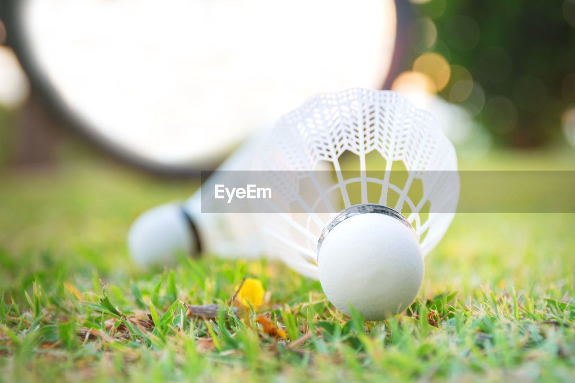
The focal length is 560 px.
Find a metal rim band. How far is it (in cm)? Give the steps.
Location: (357, 213)
Edge pixels: (321, 231), (400, 213)
Size in the image = √((400 − 321)² + (231 − 213)²) = 81 px
Physical size ≈ 2.3 cm
Distance = focal length × physical size / size in the image = 560 × 2.3 / 81 = 15.9 cm
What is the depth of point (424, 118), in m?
0.174
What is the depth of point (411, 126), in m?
0.173
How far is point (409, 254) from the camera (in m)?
0.148
